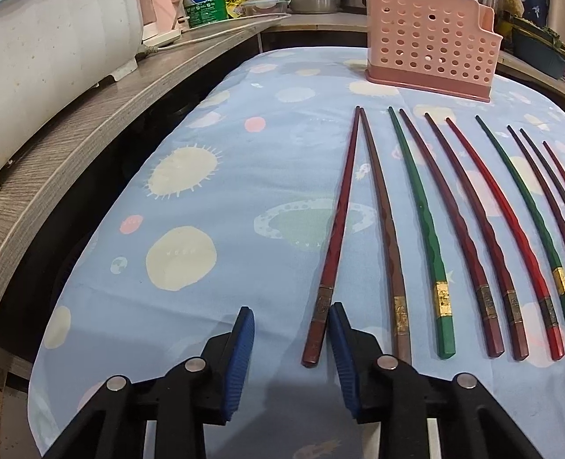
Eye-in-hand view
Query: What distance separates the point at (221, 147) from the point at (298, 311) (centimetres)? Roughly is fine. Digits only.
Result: 16
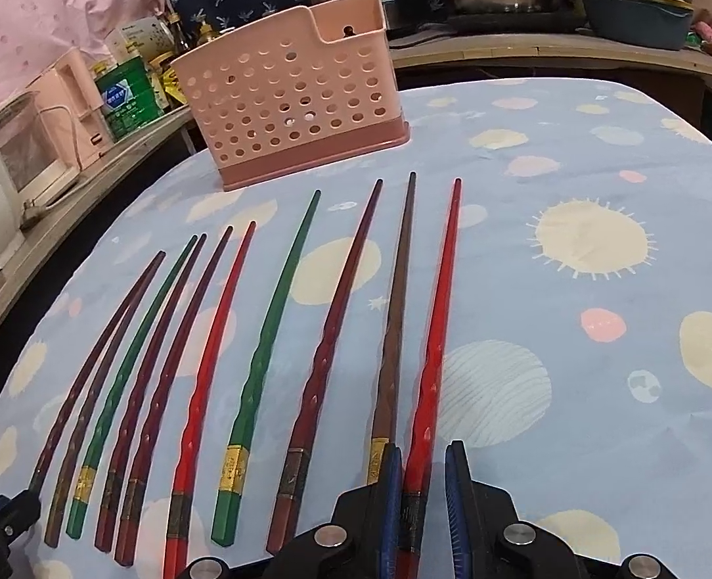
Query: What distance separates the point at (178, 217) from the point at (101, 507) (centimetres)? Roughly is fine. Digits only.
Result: 29
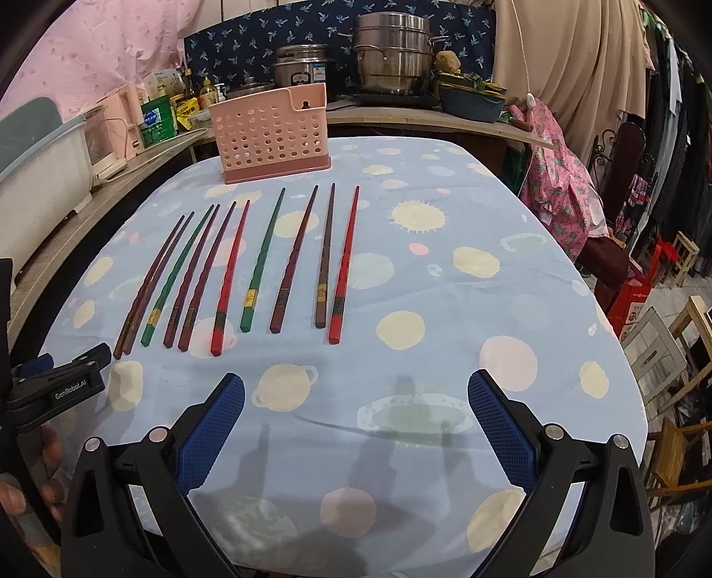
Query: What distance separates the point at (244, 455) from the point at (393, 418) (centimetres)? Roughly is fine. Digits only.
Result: 9
